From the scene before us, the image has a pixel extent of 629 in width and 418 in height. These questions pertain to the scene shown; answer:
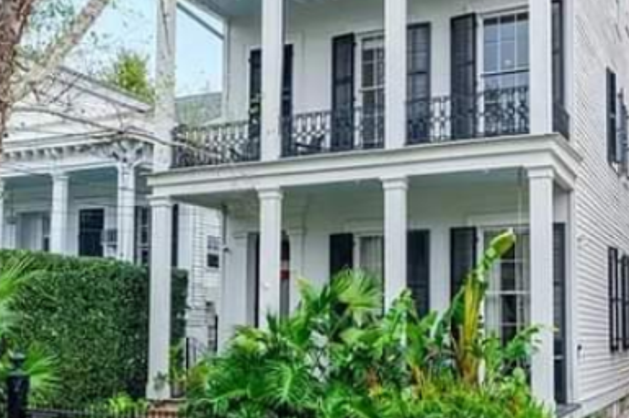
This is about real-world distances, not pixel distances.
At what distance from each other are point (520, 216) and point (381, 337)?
13.0 feet

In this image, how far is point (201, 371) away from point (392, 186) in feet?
11.5

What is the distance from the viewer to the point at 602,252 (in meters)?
15.7

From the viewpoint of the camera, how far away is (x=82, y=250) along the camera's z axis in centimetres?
2269

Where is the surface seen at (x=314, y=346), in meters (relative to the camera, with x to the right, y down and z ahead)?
(0.01, 1.56, 11.10)

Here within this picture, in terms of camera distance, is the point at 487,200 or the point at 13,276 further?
the point at 487,200

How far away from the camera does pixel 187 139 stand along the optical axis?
14.8 metres

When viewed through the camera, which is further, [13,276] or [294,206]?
[294,206]

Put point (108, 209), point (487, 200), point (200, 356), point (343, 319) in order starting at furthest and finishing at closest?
point (108, 209) → point (200, 356) → point (487, 200) → point (343, 319)

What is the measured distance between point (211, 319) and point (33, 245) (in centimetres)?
600

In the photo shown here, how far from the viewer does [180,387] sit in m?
15.6

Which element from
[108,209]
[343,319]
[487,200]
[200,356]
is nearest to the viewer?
[343,319]

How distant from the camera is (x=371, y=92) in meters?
15.0

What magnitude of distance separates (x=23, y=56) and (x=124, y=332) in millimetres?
6105

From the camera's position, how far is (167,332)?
15.2m

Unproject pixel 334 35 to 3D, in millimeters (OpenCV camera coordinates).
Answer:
(314, -2798, 15503)

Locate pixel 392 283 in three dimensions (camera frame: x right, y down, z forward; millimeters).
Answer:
(1011, 954, 12501)

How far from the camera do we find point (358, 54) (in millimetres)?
15283

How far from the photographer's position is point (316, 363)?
1109 cm

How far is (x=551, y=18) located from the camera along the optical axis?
495 inches

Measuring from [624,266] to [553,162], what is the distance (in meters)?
7.57

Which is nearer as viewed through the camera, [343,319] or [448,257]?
[343,319]

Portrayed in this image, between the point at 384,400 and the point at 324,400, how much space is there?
642 mm
